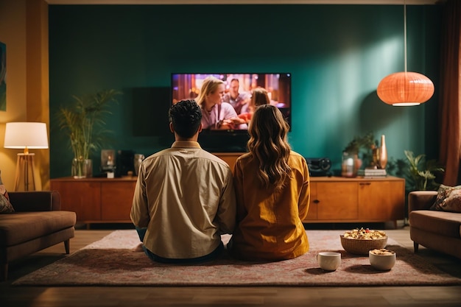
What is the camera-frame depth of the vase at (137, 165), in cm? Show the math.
Edge pixels: (139, 153), (137, 175)
Real size parallel to the image plane ~ 23.6 cm
Size in pixels = sqrt((139 - 137)**2 + (175 - 153)**2) = 22 px
Focal length ~ 480 px
Distance = focal length * real size / size in pixels = 480 * 23.6 / 22 = 514.9 cm
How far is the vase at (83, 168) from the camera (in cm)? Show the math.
Edge pixels: (71, 168), (92, 168)
Real size parallel to the image plane ~ 22.5 cm
Size in pixels = 92 - 71 = 21 px
Distance = focal length * real size / size in pixels = 480 * 22.5 / 21 = 514.3 cm
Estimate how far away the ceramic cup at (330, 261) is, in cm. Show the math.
Edge pixels: (316, 261), (341, 261)
Real size parallel to the image plane ~ 14.7 cm
Size in pixels = 341 - 316 = 25 px
Distance = focal length * real size / size in pixels = 480 * 14.7 / 25 = 282.2 cm
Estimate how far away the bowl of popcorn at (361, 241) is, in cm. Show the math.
Edge pixels: (340, 240), (387, 240)
Real size parallel to the image plane ~ 32.2 cm
Size in pixels = 387 - 340 = 47 px
Distance = focal length * real size / size in pixels = 480 * 32.2 / 47 = 328.9 cm
